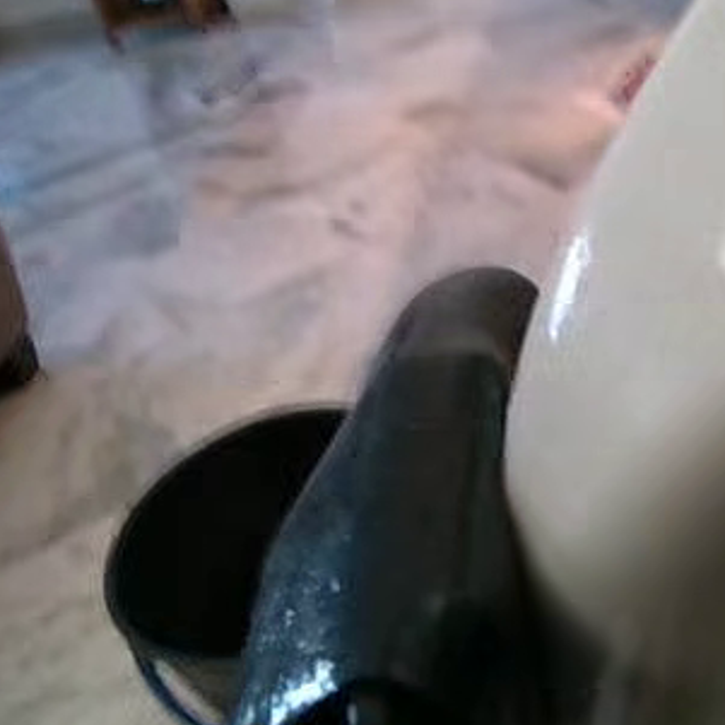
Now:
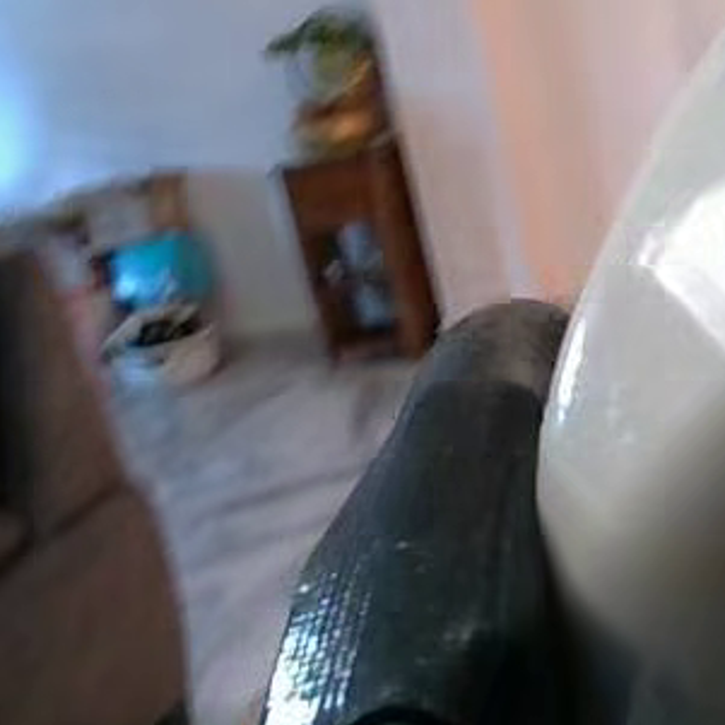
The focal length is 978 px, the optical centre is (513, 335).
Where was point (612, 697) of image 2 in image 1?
on the gripper
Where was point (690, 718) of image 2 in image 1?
on the gripper
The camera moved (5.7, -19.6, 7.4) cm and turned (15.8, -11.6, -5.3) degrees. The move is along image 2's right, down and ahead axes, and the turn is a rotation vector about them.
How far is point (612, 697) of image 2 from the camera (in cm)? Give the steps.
Match in image 1: it moves with the camera, so can't triangulate
Depth ≈ 6.2 cm
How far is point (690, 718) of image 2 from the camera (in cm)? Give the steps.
Match in image 1: it moves with the camera, so can't triangulate
Depth ≈ 6.3 cm
